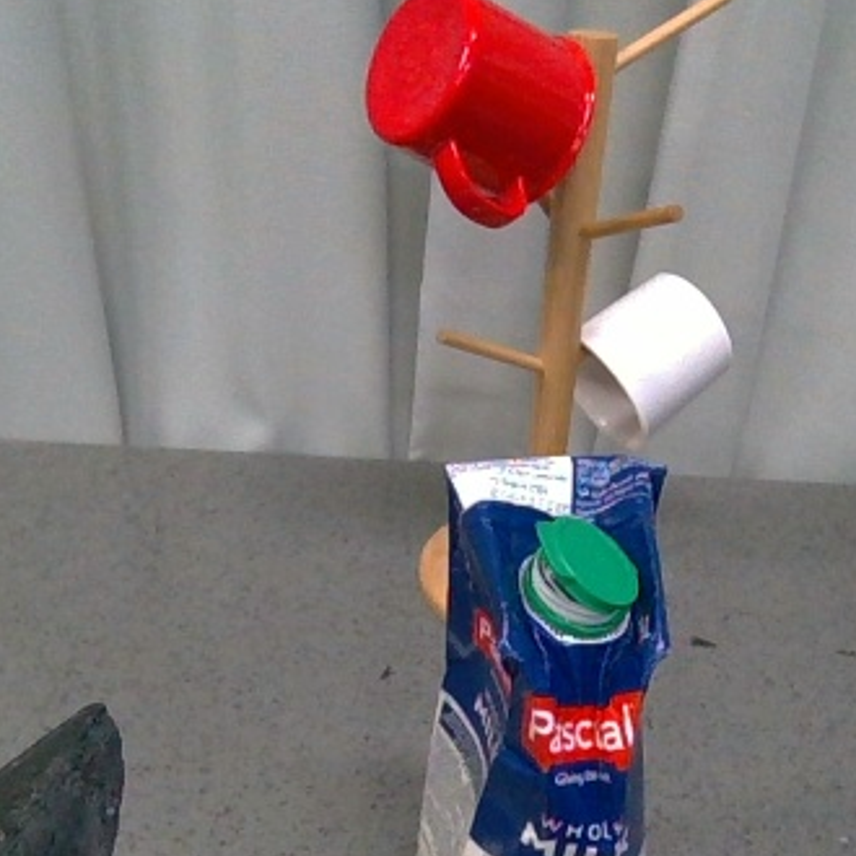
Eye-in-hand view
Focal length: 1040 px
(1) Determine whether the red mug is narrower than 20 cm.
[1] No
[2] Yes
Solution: 2
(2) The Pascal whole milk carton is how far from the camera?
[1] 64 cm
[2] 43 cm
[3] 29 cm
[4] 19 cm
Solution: 3
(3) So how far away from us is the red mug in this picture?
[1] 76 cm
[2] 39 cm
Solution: 2
